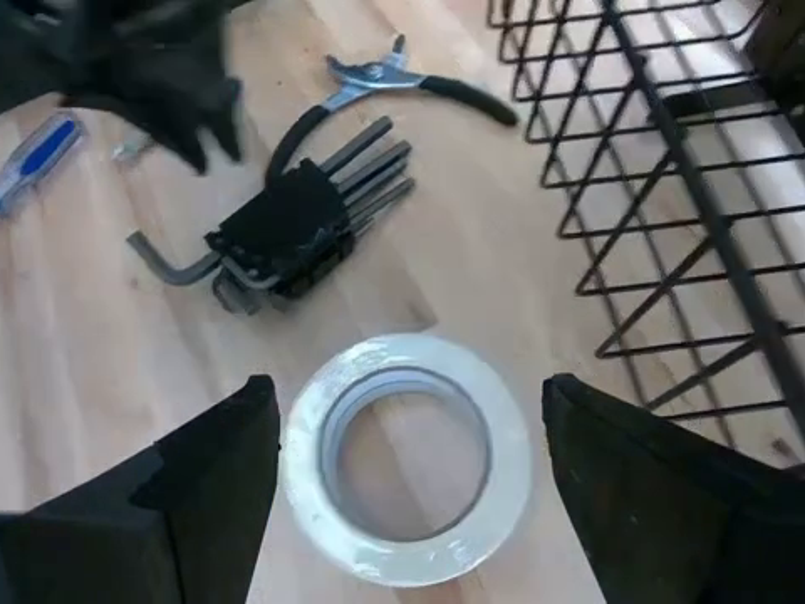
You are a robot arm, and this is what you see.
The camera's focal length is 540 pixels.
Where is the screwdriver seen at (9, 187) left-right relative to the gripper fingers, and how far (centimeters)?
Left by 26.7cm.

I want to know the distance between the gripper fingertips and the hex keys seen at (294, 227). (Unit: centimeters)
Approx. 22.6cm.

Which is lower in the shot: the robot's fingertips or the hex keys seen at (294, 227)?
The robot's fingertips.

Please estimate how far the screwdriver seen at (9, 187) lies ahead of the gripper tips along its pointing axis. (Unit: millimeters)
Approx. 299mm.

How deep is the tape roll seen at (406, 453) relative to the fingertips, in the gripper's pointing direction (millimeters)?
Approx. 145mm.

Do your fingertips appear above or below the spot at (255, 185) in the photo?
Below.

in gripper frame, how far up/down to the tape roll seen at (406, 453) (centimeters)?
Down by 11.9cm.

